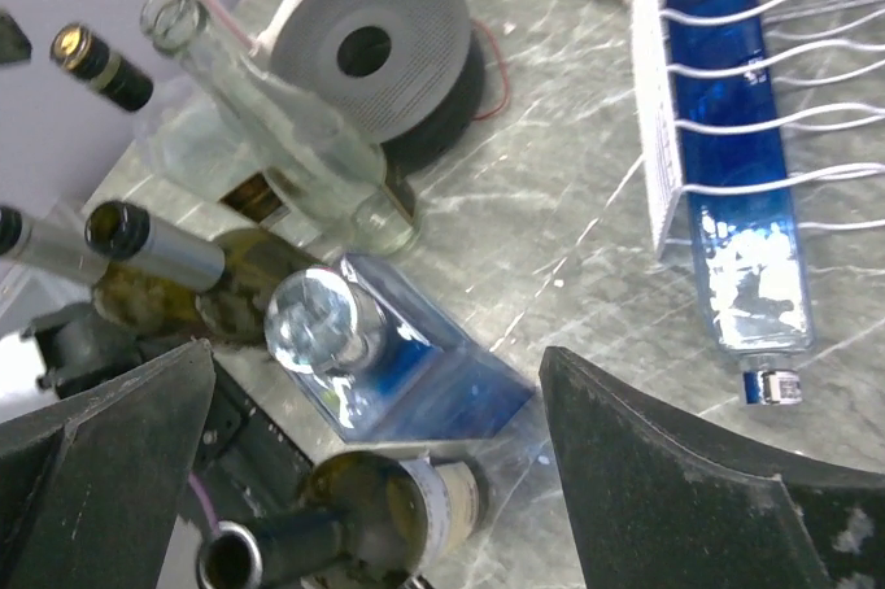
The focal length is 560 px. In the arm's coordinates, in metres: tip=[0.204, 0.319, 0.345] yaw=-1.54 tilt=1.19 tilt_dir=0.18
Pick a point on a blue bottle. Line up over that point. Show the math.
Blue bottle: at (395, 372)
Going straight down, the gripper lands at: (542, 419)
Offset right in the picture: about -0.017 m
Offset up in the picture: about 0.004 m
Picture right, in the arm's axes = (cos(yaw), sin(yaw)) = (cos(-1.54), sin(-1.54)) = (0.031, -1.000)
Picture up, in the arm's axes = (-sin(yaw), cos(yaw)) = (1.000, 0.031)
Move = offset right * picture right + offset up * picture up = -0.017 * (0.031, -1.000) + 0.004 * (1.000, 0.031) = (0.003, 0.017) m
Goal = tip + move = (0.204, 0.319) + (0.003, 0.017) = (0.207, 0.336) m
Length of the move = sqrt(0.003^2 + 0.017^2) = 0.017 m
Lined up already (within 0.02 m)? 0.017 < 0.02, so yes
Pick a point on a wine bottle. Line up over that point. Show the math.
Wine bottle: at (387, 514)
Going straight down, the gripper lands at: (542, 419)
Offset right in the picture: about -0.051 m
Offset up in the picture: about -0.053 m
Picture right, in the arm's axes = (cos(yaw), sin(yaw)) = (cos(-1.54), sin(-1.54)) = (0.031, -1.000)
Picture up, in the arm's axes = (-sin(yaw), cos(yaw)) = (1.000, 0.031)
Move = offset right * picture right + offset up * picture up = -0.051 * (0.031, -1.000) + (-0.053) * (1.000, 0.031) = (-0.055, 0.049) m
Goal = tip + move = (0.204, 0.319) + (-0.055, 0.049) = (0.149, 0.368) m
Length of the move = sqrt((-0.055)^2 + 0.049^2) = 0.074 m
Lined up already (within 0.02 m)? 0.074 >= 0.02, so no
